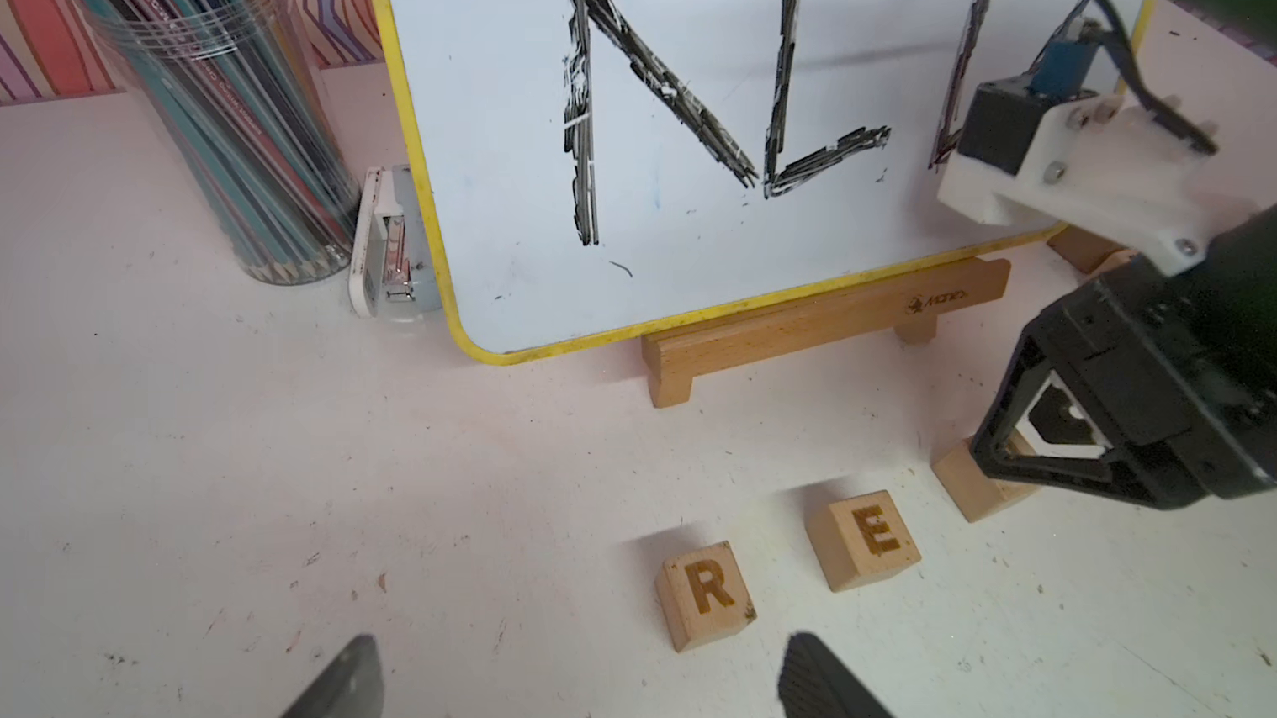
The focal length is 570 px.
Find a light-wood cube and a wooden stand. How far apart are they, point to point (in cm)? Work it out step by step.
Light-wood cube: at (705, 597), depth: about 22.2 cm
Wooden stand: at (901, 303), depth: about 27.7 cm
Difference across the image: about 15.6 cm
Depth difference = 27.7 - 22.2 = 5.5 cm
Straight-line distance = sqrt(difference across the image^2 + depth difference^2) = sqrt(15.6^2 + 5.5^2) = 16.5 cm
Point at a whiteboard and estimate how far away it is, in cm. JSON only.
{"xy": [699, 246], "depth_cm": 25.4}
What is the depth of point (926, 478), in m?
0.282
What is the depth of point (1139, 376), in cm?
17.1
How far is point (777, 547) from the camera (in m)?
0.261
